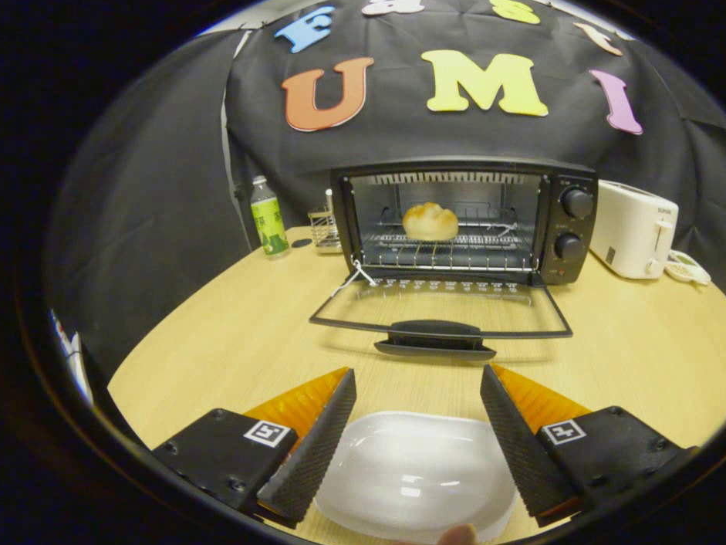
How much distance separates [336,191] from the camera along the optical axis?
12.22 inches

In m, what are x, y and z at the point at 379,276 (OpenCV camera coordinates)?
(0.022, 0.006, 0.338)

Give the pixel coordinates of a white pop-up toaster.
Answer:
(633,229)

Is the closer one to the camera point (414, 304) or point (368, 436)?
point (368, 436)

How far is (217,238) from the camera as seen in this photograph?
30.93 inches

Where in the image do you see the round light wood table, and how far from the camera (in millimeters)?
[225, 340], 311 millimeters

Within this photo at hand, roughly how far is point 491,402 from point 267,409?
0.369 ft

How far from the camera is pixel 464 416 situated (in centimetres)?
15.8

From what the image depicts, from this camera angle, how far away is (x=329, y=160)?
672 millimetres

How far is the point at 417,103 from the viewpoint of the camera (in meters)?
0.54

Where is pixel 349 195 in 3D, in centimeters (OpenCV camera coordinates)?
(-2.1, -11.3, 31.5)

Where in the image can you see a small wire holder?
[324, 227]

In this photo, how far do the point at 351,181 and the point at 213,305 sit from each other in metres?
0.36

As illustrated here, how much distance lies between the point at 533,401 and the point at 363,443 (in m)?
0.14

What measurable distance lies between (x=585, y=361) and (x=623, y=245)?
25.2cm

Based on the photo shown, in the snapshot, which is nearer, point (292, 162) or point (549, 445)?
point (549, 445)

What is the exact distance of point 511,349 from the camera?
0.691 ft

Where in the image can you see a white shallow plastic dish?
(414, 475)

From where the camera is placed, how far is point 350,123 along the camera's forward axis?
60.9 centimetres

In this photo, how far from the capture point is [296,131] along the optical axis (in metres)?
0.66

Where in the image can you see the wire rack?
[450, 244]

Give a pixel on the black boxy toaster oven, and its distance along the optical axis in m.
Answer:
(568, 225), 0.219 m

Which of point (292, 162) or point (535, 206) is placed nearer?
point (535, 206)
